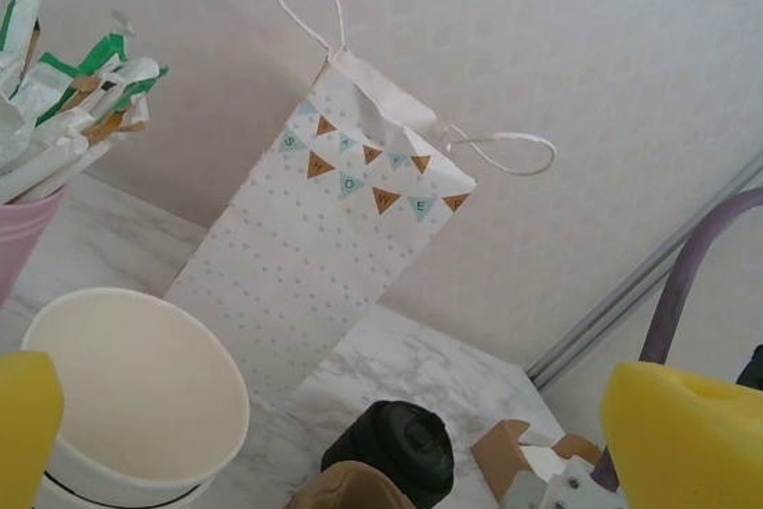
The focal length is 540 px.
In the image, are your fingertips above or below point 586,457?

Above.

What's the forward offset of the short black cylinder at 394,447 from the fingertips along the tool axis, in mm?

About 202 millimetres.

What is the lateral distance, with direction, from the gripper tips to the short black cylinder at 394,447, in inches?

1.8 inches to the right.

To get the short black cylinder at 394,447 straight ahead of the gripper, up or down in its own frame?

Down.

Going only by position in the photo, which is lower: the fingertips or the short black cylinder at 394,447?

The short black cylinder at 394,447.

